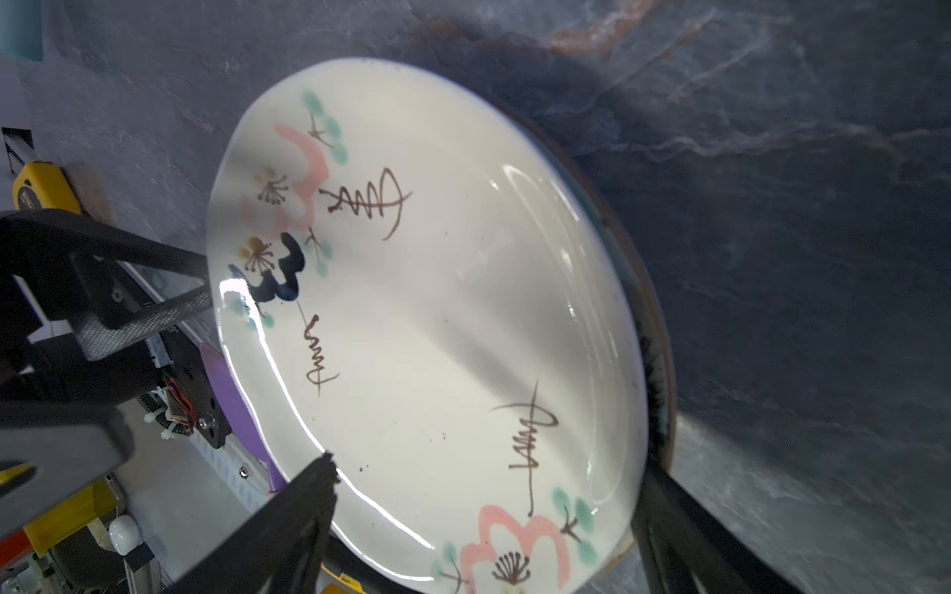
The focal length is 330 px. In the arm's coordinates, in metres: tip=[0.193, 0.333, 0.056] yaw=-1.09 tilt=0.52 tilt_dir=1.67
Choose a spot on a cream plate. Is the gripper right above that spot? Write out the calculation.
Cream plate: at (424, 316)
Spot straight below the gripper: (515, 416)
Offset right in the picture: about -0.041 m
Offset up in the picture: about 0.027 m
Picture right, in the arm's axes = (cos(yaw), sin(yaw)) = (cos(-1.09), sin(-1.09)) = (0.462, -0.887)
Picture up, in the arm's axes = (-sin(yaw), cos(yaw)) = (0.887, 0.462)
Move = offset right * picture right + offset up * picture up = -0.041 * (0.462, -0.887) + 0.027 * (0.887, 0.462) = (0.005, 0.049) m
Target = tip + move = (0.193, 0.333) + (0.005, 0.049) = (0.198, 0.382) m
Length of the move = sqrt(0.005^2 + 0.049^2) = 0.049 m
Lined up (within 0.02 m)? 0.049 >= 0.02, so no
